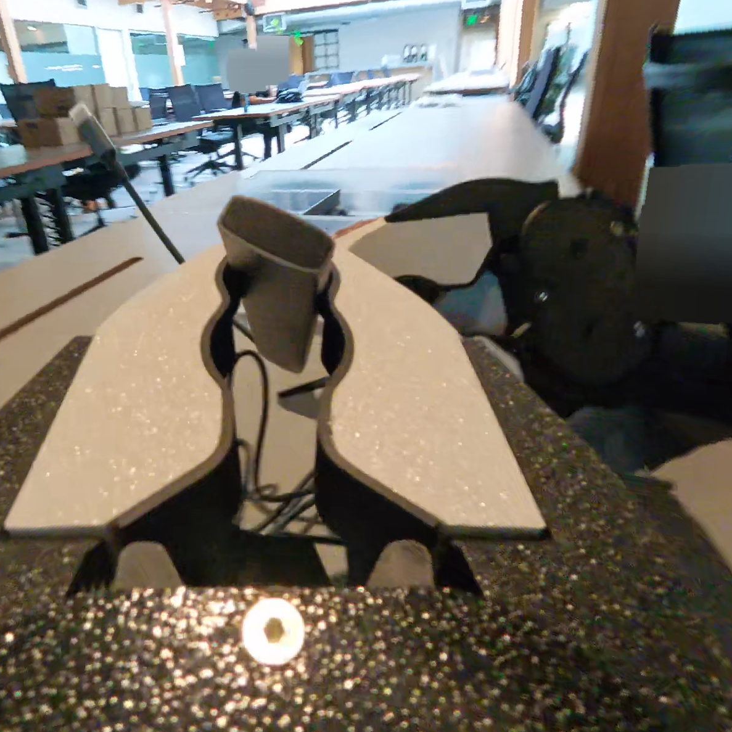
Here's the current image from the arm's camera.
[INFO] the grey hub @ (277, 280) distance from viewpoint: 9 centimeters
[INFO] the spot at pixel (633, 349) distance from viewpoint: 21 centimeters
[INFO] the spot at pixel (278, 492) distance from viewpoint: 28 centimeters
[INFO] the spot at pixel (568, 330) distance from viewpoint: 20 centimeters
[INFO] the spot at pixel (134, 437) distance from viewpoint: 7 centimeters
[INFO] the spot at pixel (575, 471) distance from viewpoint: 8 centimeters
